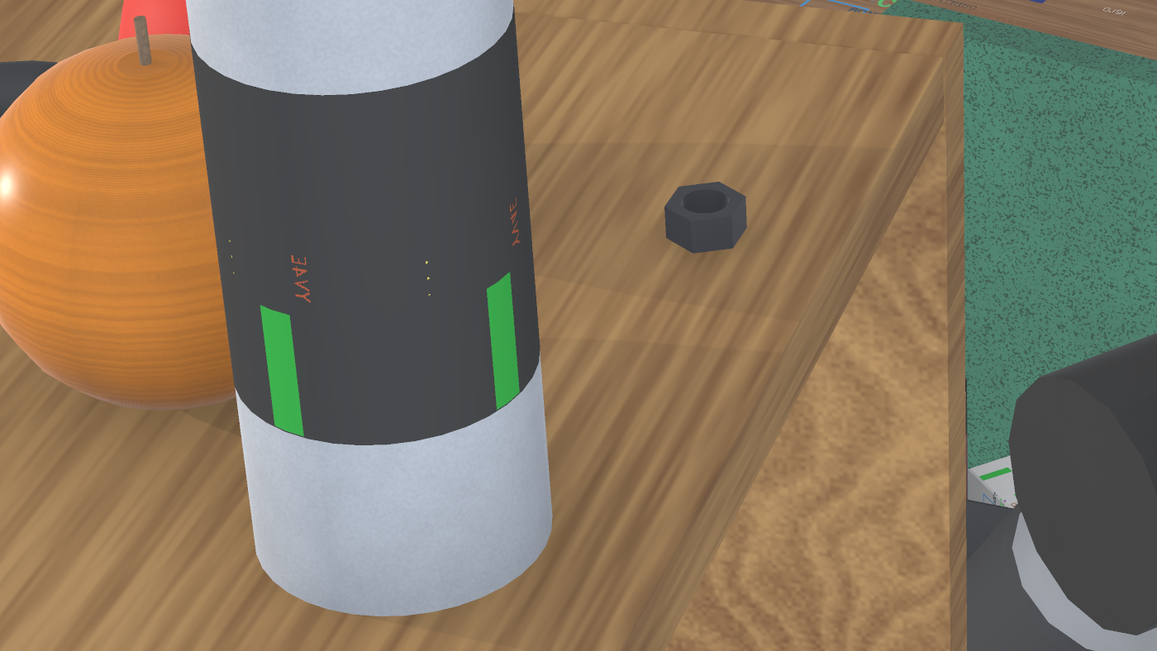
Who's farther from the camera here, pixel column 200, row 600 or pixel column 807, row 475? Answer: pixel column 807, row 475
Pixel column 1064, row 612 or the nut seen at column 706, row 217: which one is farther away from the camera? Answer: pixel column 1064, row 612
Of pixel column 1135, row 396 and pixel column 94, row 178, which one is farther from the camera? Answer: pixel column 1135, row 396
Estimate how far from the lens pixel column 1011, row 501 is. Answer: ~163.8 cm
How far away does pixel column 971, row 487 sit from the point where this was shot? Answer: ~166.3 cm
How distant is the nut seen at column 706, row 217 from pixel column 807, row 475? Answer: ~17.0 cm
